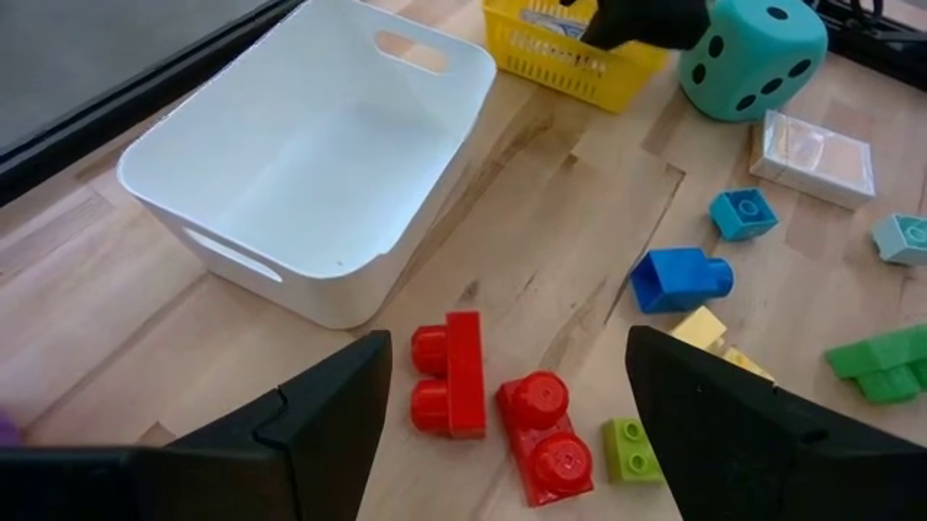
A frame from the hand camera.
Q1. Is it accurate to tell a viewer of this photo that the blue block located at (681, 277) sits on the right side of the red block located at (449, 395)?
A1. yes

Q2. If the blue block located at (681, 277) and the red block located at (449, 395) traded places, would the blue block located at (681, 277) then be on the left or right of the red block located at (449, 395) in the photo?
A2. left

